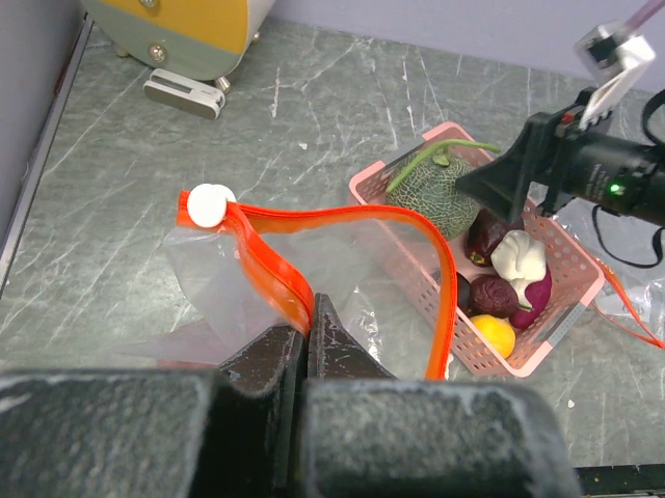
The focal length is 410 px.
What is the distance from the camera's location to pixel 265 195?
0.549m

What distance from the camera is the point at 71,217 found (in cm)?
47.8

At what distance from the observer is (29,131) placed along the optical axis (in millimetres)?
514

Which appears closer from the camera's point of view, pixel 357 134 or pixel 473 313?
pixel 473 313

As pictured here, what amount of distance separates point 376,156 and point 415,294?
0.230 meters

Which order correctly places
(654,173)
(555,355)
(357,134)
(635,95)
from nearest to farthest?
(654,173) < (555,355) < (357,134) < (635,95)

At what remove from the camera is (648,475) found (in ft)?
1.682

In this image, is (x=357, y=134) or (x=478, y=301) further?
(x=357, y=134)

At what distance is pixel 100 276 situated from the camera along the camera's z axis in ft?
1.505

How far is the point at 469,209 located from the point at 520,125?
1.059ft

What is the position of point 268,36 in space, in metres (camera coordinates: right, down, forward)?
(-0.105, -0.360, 0.676)

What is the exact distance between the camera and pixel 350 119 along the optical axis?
640mm

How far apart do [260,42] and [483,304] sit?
0.539 m

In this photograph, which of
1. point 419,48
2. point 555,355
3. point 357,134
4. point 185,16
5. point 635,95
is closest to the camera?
point 185,16

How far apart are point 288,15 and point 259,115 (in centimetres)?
23.1

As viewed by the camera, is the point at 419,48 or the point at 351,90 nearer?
the point at 351,90

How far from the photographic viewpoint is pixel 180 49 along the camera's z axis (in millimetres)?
532

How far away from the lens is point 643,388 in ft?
1.823

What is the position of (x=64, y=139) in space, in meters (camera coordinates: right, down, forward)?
(-0.343, -0.145, 0.518)

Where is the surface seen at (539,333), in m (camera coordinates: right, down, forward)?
(0.250, 0.098, 0.485)

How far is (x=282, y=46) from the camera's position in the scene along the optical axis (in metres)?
0.675

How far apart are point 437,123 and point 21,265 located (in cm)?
61.7

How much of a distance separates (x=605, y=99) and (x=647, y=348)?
44.9 centimetres
